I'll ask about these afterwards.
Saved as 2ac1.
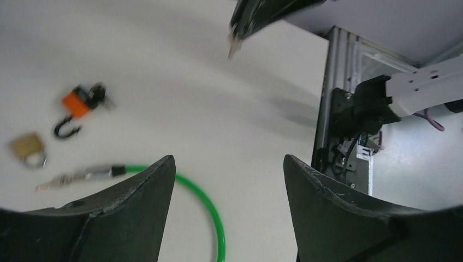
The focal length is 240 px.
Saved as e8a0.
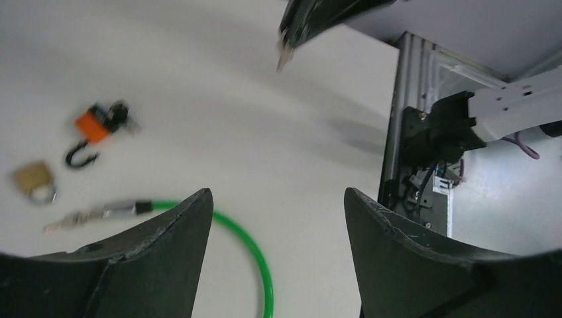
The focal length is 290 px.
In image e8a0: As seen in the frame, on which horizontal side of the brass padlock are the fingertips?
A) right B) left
A
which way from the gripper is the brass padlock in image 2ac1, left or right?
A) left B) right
A
